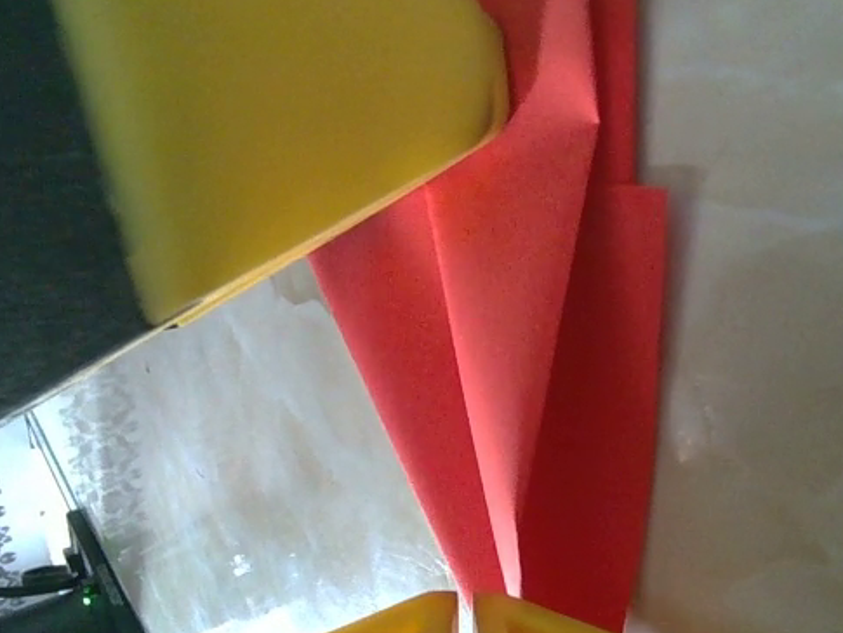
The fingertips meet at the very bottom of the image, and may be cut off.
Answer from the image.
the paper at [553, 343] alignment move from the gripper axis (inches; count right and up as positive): [0.4, 1.4]
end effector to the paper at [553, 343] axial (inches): 0.5
